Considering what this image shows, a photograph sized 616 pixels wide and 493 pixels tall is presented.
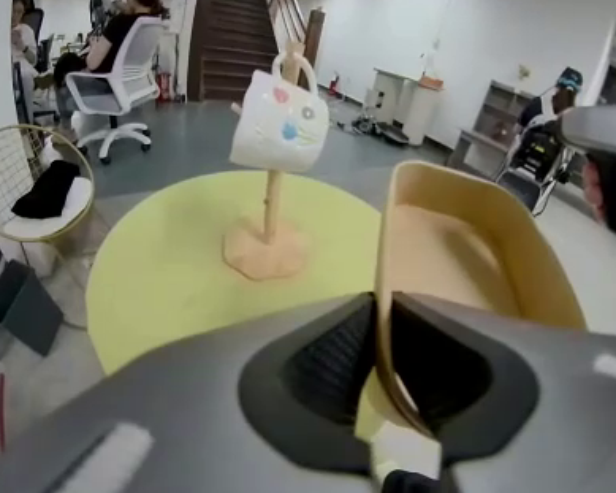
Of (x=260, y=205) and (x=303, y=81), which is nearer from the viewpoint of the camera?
(x=260, y=205)

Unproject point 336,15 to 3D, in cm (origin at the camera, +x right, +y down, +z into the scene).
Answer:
(27.3, -446.0, 328.4)

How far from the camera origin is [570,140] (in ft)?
0.254

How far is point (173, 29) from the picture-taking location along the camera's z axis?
5.952ft

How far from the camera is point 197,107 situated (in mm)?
2283

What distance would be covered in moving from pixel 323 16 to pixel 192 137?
224.3cm

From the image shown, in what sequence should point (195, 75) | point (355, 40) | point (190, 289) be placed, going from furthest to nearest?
point (355, 40) → point (195, 75) → point (190, 289)

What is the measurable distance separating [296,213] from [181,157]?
1.393 m

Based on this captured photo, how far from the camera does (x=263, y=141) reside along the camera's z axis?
212 mm

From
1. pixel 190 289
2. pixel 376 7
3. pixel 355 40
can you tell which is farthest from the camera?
pixel 355 40

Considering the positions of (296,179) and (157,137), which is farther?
(157,137)

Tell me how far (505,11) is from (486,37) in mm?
370

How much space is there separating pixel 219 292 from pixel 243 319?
5.8cm

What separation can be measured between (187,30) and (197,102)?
0.785 metres

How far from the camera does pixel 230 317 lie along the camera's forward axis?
1.174ft

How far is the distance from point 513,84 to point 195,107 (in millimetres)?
3444

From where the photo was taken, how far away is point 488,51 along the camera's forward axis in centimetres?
148.4

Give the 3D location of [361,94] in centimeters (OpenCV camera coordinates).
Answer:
(81.5, -255.4, 340.8)

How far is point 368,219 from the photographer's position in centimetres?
56.5

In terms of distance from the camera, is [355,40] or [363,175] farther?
[355,40]

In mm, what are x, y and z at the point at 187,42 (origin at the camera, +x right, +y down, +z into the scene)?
(-1422, -1972, 1899)

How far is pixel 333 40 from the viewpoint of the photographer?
141.16 inches

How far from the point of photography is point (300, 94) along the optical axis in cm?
21.2
